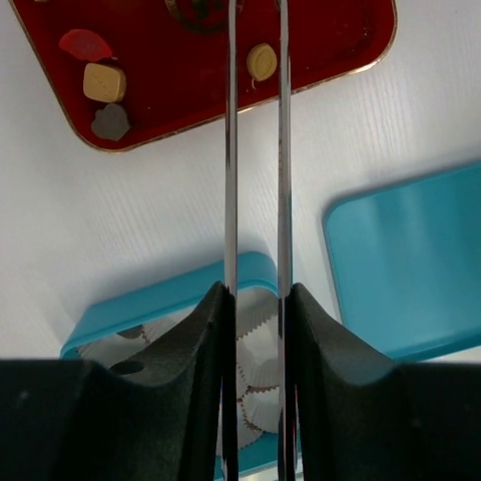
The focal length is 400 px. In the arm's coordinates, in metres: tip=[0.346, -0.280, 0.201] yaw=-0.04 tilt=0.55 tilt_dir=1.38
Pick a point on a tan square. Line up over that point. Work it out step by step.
Tan square: at (104, 82)
Spot straight below the gripper: (240, 191)
Gap right in the picture ≈ -0.092 m
Gap up in the picture ≈ 0.082 m
Picture right, in the arm's axes = (cos(yaw), sin(yaw)) = (cos(-0.04), sin(-0.04)) = (0.999, -0.040)
Picture up, in the arm's axes = (-sin(yaw), cos(yaw)) = (0.040, 0.999)
Move = gap right × picture right + gap up × picture up = -0.092 × (0.999, -0.040) + 0.082 × (0.040, 0.999) = (-0.089, 0.086) m
Goal = tip + move = (0.346, -0.280) + (-0.089, 0.086) = (0.257, -0.194) m
Length of the move = √((-0.089)² + 0.086²) = 0.124 m
Lined up before the move (within 0.02 m)? 0.124 ≥ 0.02, so no
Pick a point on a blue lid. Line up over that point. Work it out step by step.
Blue lid: at (432, 255)
Spot straight below the gripper: (240, 191)
Gap right in the picture ≈ 0.175 m
Gap up in the picture ≈ -0.062 m
Picture right, in the arm's axes = (cos(yaw), sin(yaw)) = (cos(-0.04), sin(-0.04)) = (0.999, -0.040)
Picture up, in the arm's axes = (-sin(yaw), cos(yaw)) = (0.040, 0.999)
Move = gap right × picture right + gap up × picture up = 0.175 × (0.999, -0.040) + (-0.062) × (0.040, 0.999) = (0.172, -0.069) m
Goal = tip + move = (0.346, -0.280) + (0.172, -0.069) = (0.518, -0.349) m
Length of the move = √(0.172² + (-0.069)²) = 0.185 m
Lined up before the move (within 0.02 m)? 0.185 ≥ 0.02, so no
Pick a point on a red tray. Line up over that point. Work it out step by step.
Red tray: at (173, 65)
Spot straight below the gripper: (240, 191)
Gap right in the picture ≈ -0.046 m
Gap up in the picture ≈ 0.094 m
Picture right, in the arm's axes = (cos(yaw), sin(yaw)) = (cos(-0.04), sin(-0.04)) = (0.999, -0.040)
Picture up, in the arm's axes = (-sin(yaw), cos(yaw)) = (0.040, 0.999)
Move = gap right × picture right + gap up × picture up = -0.046 × (0.999, -0.040) + 0.094 × (0.040, 0.999) = (-0.042, 0.096) m
Goal = tip + move = (0.346, -0.280) + (-0.042, 0.096) = (0.304, -0.184) m
Length of the move = √((-0.042)² + 0.096²) = 0.105 m
Lined up before the move (within 0.02 m)? 0.105 ≥ 0.02, so no
